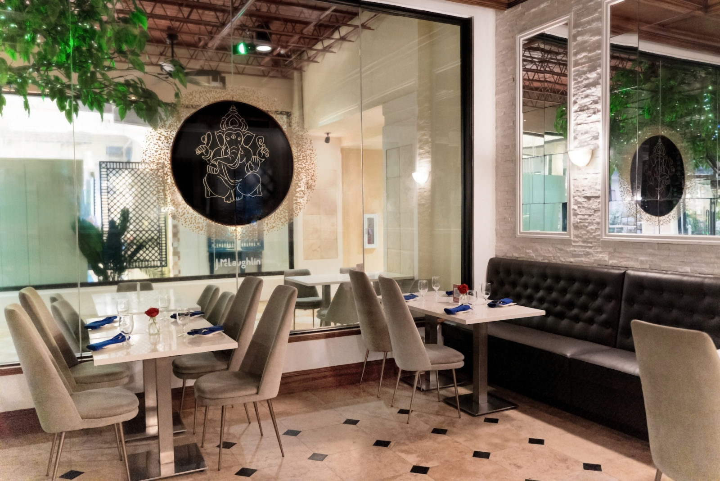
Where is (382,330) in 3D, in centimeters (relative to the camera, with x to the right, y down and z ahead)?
(17, 69, 425)

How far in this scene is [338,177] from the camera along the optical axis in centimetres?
482

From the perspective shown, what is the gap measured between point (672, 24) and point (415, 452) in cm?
331

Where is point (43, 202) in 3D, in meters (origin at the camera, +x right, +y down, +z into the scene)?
(-2.23, -0.27, 3.91)

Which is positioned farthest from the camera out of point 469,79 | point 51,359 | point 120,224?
point 469,79

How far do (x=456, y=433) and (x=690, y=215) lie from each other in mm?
2128

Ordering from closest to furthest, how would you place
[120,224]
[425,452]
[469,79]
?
[425,452]
[120,224]
[469,79]

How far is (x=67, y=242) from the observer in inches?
156

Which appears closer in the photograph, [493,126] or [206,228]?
[206,228]

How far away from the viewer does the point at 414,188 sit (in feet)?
16.8

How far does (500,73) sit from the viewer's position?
5340 mm

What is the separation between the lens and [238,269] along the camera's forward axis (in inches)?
175

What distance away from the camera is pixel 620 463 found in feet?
10.5

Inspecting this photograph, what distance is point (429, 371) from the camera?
4738mm

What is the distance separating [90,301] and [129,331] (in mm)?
1180

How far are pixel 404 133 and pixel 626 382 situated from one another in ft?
9.03

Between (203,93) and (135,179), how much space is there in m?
0.85

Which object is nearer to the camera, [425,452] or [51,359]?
[51,359]

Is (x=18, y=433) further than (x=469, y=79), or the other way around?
(x=469, y=79)

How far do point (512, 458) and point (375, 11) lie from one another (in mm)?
3770

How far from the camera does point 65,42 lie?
12.9 ft

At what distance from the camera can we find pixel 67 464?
3.32 metres

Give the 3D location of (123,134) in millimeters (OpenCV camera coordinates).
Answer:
(-1735, -773, 4055)
